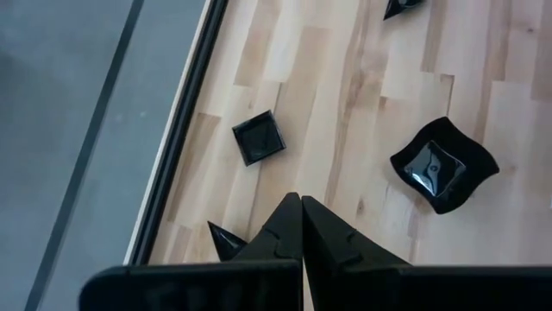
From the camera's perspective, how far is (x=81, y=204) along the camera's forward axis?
1.48 metres

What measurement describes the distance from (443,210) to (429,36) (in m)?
0.24

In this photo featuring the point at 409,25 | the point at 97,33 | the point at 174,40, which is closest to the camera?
the point at 409,25

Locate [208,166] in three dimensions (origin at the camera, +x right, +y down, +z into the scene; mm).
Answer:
(-105, 12, 419)

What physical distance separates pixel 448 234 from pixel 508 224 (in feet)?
0.22

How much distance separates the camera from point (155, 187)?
0.41 meters

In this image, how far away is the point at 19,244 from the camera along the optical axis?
152.6 cm

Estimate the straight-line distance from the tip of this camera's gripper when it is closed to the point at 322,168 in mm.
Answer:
277

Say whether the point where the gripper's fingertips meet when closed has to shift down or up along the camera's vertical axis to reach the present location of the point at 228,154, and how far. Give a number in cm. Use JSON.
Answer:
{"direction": "up", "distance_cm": 2.5}

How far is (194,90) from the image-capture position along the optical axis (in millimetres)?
437

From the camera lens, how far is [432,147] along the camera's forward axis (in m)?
0.33

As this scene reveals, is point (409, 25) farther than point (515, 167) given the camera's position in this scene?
Yes

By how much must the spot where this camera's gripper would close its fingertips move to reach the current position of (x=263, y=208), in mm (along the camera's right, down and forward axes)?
(-31, 51, 280)

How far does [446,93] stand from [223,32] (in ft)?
1.14

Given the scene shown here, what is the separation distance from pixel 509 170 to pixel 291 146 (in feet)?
0.89

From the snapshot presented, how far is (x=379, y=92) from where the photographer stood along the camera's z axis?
1.262ft

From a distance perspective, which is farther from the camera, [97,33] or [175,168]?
[97,33]

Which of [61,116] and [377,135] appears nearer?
[377,135]

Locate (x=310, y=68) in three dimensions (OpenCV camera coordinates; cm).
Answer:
(4.7, -13.2, 41.4)

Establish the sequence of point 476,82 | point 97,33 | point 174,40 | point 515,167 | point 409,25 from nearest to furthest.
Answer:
point 515,167
point 476,82
point 409,25
point 174,40
point 97,33

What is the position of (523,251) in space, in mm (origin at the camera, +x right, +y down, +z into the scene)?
(280, 107, 315)

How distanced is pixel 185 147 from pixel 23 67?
2.07 meters

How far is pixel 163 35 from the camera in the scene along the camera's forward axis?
155.9cm

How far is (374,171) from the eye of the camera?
366 millimetres

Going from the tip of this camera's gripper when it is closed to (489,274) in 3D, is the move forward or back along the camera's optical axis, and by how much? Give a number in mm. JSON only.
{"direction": "back", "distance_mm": 74}

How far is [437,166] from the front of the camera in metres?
0.33

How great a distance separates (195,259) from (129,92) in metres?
1.44
